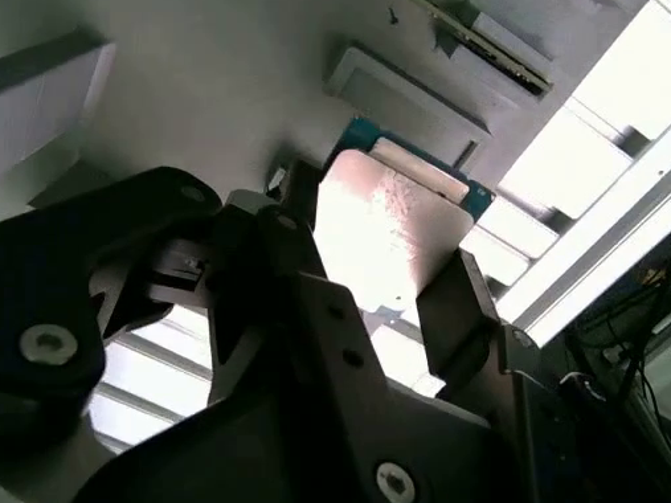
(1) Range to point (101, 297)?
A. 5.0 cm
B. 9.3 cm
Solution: B. 9.3 cm
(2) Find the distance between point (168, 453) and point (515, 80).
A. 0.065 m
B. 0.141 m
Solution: B. 0.141 m
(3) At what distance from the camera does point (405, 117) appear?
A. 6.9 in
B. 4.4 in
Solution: A. 6.9 in
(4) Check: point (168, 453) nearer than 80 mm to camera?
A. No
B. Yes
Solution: B. Yes
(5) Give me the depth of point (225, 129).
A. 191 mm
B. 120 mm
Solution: A. 191 mm
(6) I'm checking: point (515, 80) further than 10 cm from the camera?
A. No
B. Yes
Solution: B. Yes
